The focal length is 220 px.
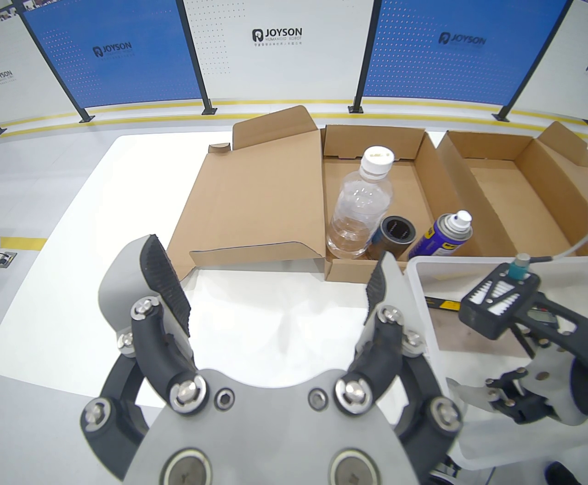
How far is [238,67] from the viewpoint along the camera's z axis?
1918 millimetres

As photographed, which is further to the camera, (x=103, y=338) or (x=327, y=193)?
(x=327, y=193)

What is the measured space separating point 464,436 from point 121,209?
0.659 meters

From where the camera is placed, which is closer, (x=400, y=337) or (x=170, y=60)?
(x=400, y=337)

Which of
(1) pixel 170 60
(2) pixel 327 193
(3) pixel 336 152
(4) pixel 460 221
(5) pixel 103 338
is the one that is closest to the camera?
(4) pixel 460 221

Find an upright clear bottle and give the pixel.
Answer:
(359, 206)

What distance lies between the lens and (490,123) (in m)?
1.966

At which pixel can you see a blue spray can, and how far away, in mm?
(443,236), 279 mm

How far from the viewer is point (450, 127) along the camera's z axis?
1.922 meters

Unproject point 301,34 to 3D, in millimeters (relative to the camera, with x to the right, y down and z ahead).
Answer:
(185, -1688, 1675)

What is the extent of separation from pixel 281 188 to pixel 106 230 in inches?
13.96

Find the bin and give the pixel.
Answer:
(421, 275)

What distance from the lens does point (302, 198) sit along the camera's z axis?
364 mm

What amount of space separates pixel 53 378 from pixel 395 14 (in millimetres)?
2573

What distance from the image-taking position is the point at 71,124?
7.471 feet

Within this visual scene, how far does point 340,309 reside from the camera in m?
0.324

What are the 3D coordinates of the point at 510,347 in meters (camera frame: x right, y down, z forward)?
(0.323, 0.143, 0.280)

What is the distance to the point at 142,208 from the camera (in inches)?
17.62

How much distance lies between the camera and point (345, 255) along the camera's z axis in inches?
13.81

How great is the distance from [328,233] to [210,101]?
2.455 metres
